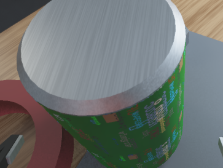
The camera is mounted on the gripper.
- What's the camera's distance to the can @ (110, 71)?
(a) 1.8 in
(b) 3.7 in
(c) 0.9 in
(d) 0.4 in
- (b)
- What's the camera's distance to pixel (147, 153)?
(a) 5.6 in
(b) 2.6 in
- (a)
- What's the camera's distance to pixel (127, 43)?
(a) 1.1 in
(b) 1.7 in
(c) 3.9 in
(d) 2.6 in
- (c)
